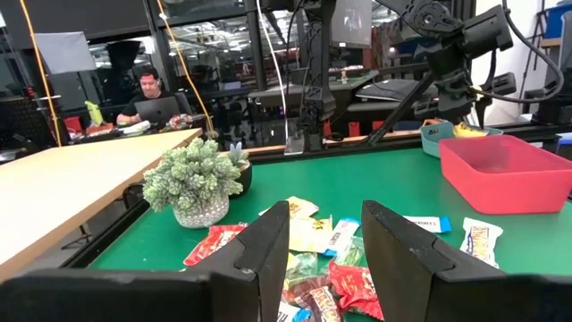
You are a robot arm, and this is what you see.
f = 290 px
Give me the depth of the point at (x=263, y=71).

130.4cm.

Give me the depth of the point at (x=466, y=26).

50.9cm.

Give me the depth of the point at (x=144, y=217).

55.3cm.

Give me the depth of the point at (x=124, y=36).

300.6cm.

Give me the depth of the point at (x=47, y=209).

58.4cm.

